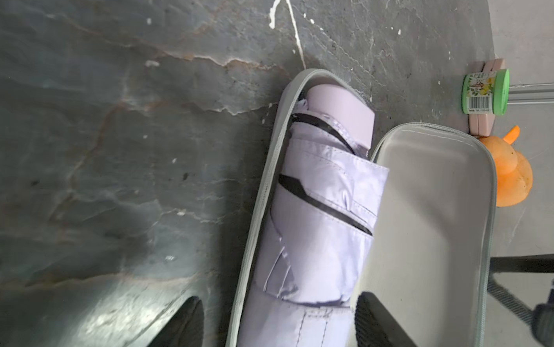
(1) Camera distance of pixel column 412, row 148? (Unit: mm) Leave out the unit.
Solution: 200
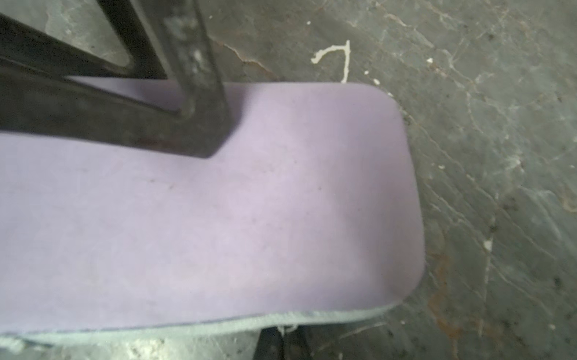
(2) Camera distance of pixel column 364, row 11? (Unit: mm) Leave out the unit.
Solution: 143
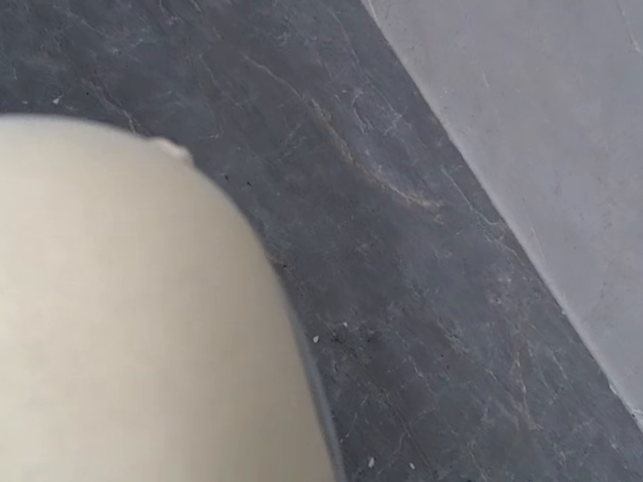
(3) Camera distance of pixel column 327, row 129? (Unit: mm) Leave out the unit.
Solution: 440
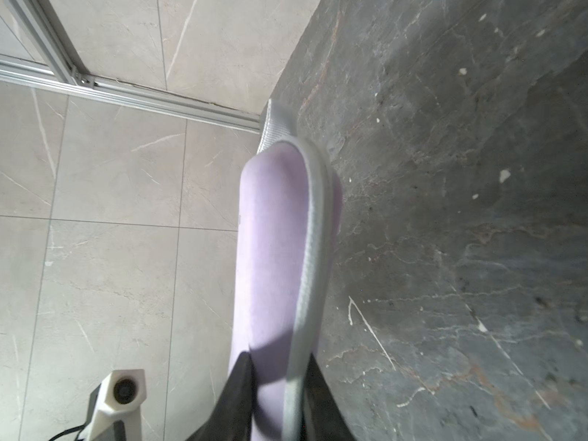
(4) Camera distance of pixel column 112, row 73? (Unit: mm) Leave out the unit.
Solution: 510
